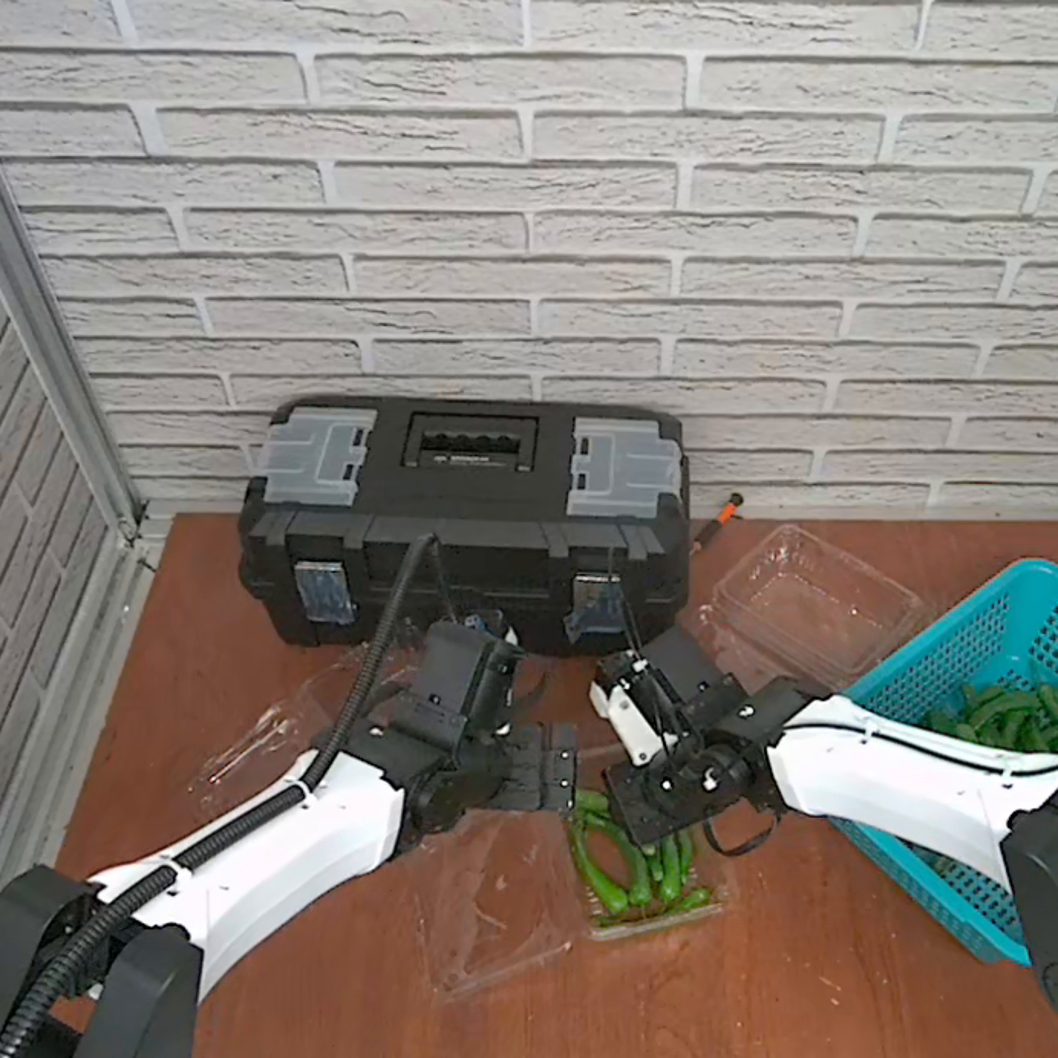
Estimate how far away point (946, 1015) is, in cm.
88.9
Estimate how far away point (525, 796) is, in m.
0.815
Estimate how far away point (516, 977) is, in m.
0.897
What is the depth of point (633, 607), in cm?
100.8
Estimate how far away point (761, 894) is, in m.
0.953
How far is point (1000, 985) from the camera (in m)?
0.903
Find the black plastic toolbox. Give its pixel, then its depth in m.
(366, 513), 0.988 m
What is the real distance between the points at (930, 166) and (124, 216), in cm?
71.8
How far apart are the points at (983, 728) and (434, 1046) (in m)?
0.558
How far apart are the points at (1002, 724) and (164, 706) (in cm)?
80.3
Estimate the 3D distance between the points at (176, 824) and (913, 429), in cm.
83.8
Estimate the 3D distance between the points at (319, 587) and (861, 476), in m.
0.607
